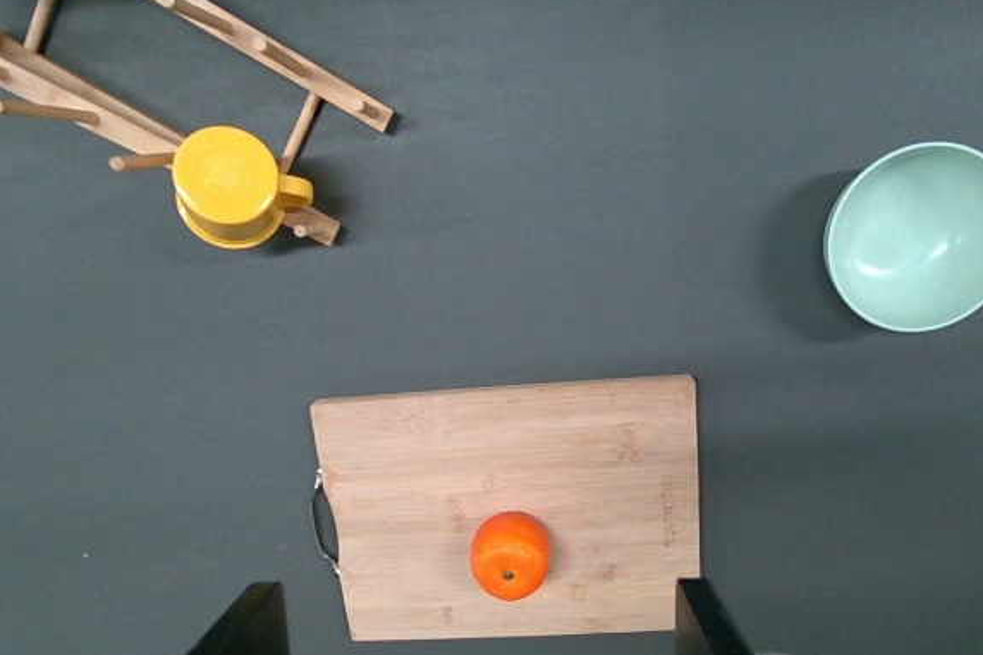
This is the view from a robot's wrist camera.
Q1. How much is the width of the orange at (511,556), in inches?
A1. 2.6 inches

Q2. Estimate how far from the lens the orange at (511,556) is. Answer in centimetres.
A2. 54.0 centimetres

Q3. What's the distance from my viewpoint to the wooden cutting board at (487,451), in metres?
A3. 0.578 metres

